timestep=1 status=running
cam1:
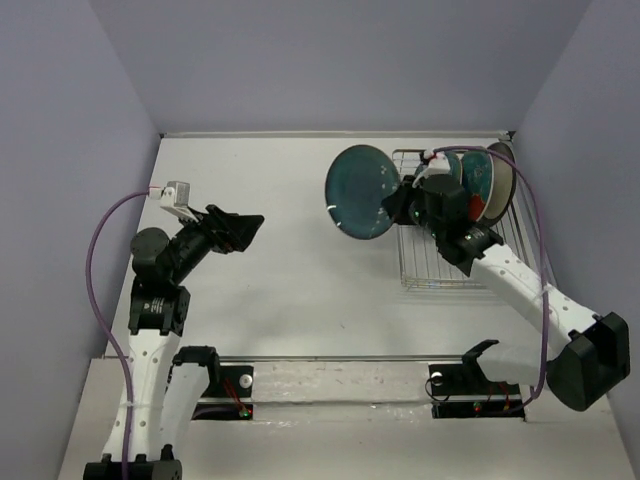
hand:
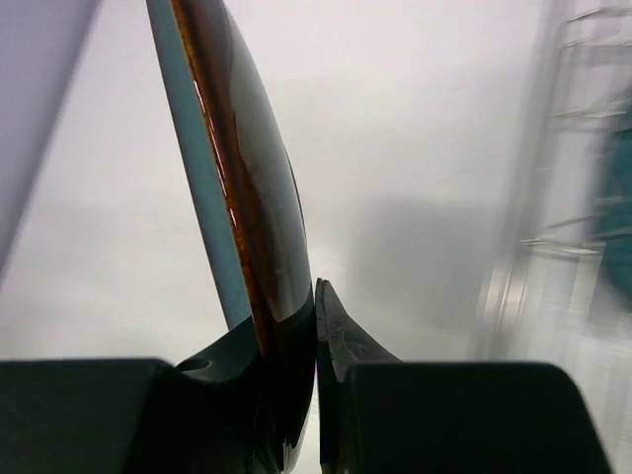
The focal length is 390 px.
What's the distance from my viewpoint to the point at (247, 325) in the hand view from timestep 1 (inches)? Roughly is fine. I'd estimate 4 inches.
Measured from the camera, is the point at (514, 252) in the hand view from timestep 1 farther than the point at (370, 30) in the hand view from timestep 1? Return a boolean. false
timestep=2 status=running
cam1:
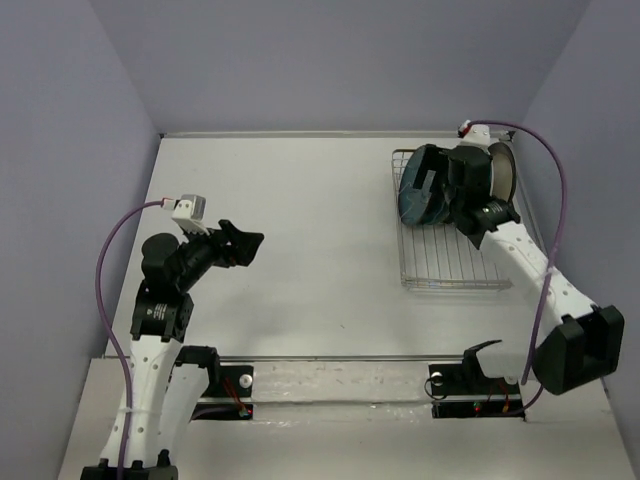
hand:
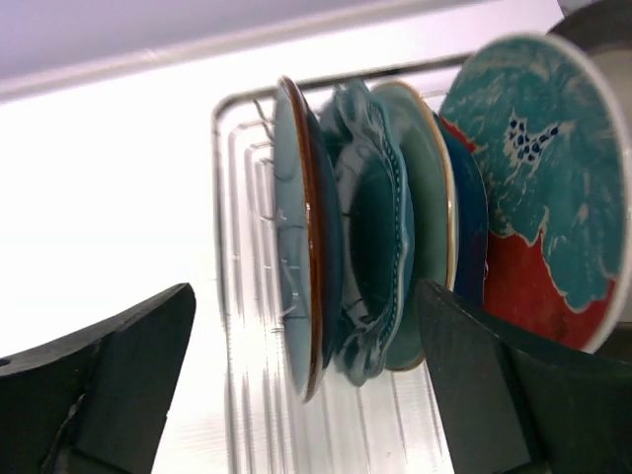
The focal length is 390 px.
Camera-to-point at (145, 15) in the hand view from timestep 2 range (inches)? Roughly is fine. That's 17 inches.
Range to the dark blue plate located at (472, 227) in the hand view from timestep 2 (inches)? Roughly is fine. It's roughly 10 inches from the lens.
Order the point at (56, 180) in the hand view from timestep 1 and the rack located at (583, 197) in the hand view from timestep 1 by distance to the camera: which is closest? The rack located at (583, 197) in the hand view from timestep 1, it seems.
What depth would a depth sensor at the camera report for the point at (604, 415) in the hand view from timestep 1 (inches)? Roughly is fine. Approximately 11 inches.
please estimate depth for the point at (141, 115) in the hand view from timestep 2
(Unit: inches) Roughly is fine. It's about 18 inches away.
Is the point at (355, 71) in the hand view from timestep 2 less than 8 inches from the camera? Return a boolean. false
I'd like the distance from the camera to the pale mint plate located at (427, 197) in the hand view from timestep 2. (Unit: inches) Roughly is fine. I'd say 8 inches.
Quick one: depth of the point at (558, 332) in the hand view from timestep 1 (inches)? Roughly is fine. About 12 inches from the camera.
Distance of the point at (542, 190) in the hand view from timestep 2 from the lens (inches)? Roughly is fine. It's roughly 9 inches from the lens.
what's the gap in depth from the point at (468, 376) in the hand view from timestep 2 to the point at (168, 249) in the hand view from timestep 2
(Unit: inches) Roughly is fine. The point at (168, 249) in the hand view from timestep 2 is farther by 12 inches.
